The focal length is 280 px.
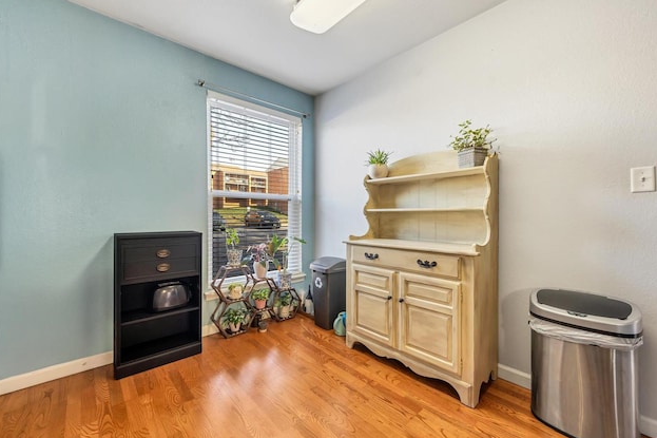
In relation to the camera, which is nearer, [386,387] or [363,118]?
[386,387]

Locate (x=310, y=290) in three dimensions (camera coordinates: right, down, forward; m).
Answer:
(-0.21, 0.84, 3.24)

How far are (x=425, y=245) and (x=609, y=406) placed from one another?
1166mm

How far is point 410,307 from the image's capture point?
6.35ft

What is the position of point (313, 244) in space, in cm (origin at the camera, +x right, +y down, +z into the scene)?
(-19, 32, 352)

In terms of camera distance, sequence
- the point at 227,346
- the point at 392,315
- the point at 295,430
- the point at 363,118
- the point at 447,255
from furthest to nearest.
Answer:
the point at 363,118 → the point at 227,346 → the point at 392,315 → the point at 447,255 → the point at 295,430

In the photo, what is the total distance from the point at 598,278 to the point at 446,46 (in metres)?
1.96

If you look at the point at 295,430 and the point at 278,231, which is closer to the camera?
the point at 295,430

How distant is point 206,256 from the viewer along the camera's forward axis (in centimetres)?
266

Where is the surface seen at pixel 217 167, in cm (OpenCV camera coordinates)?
(-110, -51, 274)

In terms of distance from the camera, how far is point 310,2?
1.75 meters

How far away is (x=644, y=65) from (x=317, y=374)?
266 cm

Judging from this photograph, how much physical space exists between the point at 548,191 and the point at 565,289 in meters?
0.62

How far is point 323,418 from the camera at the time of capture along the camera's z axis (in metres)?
1.55

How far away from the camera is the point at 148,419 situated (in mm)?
1547

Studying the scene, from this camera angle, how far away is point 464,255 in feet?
5.45

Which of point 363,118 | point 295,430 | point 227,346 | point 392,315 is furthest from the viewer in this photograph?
point 363,118

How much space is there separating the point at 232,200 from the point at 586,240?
2827 millimetres

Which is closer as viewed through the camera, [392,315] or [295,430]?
[295,430]

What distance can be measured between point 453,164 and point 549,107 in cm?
66

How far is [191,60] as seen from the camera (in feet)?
8.26

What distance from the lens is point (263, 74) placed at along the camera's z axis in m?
2.94

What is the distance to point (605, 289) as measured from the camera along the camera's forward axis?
61.9 inches
